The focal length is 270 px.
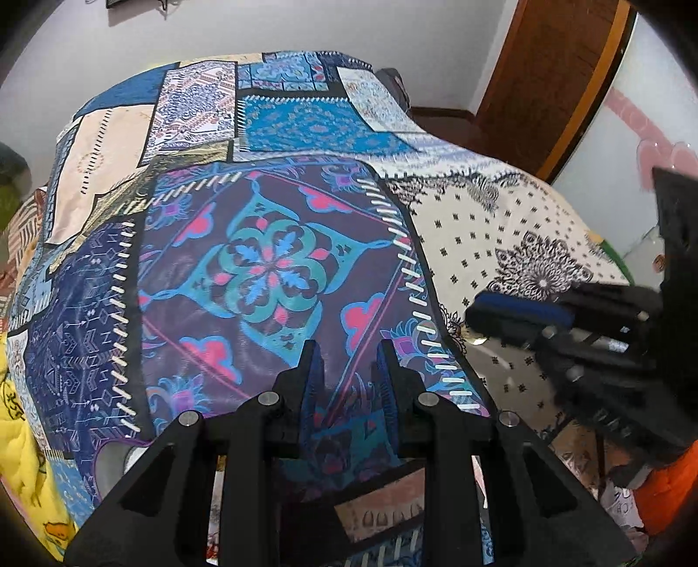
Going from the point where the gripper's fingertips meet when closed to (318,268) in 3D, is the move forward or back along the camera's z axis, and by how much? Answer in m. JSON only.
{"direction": "forward", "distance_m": 0.032}

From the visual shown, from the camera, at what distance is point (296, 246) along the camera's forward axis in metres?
0.165

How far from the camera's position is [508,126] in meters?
1.421

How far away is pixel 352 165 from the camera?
8.96 inches

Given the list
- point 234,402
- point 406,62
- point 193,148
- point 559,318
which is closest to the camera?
point 559,318

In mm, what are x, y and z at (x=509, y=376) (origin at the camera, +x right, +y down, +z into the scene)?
(114, 69, 160)

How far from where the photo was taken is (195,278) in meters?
0.146

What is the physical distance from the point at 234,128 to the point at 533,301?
1.506 ft

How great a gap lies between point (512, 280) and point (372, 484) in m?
0.192

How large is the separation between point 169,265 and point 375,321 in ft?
0.452

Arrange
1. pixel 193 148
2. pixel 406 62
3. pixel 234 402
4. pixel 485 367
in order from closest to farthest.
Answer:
pixel 234 402 → pixel 485 367 → pixel 193 148 → pixel 406 62

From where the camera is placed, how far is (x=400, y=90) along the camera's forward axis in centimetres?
114.9

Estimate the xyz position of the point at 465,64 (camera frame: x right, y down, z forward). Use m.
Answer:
(0.800, -1.502, 1.273)

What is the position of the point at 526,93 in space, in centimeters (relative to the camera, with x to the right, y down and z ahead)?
(116.7, -123.9, 115.1)

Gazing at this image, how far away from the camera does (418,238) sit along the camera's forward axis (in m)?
0.192

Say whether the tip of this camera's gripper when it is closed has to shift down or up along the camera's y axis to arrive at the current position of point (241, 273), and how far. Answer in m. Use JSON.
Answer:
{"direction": "up", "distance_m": 0.040}

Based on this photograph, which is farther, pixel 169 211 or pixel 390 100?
pixel 390 100

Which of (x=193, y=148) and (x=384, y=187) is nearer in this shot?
(x=384, y=187)

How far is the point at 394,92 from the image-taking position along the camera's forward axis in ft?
3.731

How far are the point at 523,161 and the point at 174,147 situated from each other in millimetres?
1938

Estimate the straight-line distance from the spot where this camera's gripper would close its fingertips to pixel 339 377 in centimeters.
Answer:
2.4

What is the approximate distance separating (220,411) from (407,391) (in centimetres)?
10.0

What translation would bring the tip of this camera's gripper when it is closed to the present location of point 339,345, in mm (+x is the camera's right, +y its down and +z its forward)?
(-6, 2, 22)

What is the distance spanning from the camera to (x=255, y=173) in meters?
0.197

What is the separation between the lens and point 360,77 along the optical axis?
49.5cm

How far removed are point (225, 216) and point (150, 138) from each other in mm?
356

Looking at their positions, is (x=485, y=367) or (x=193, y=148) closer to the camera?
(x=485, y=367)
